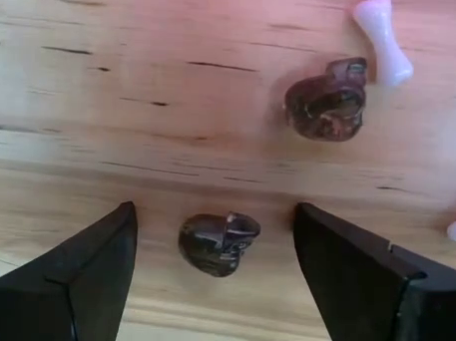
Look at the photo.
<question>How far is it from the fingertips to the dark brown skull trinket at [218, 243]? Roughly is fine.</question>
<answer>1 centimetre</answer>
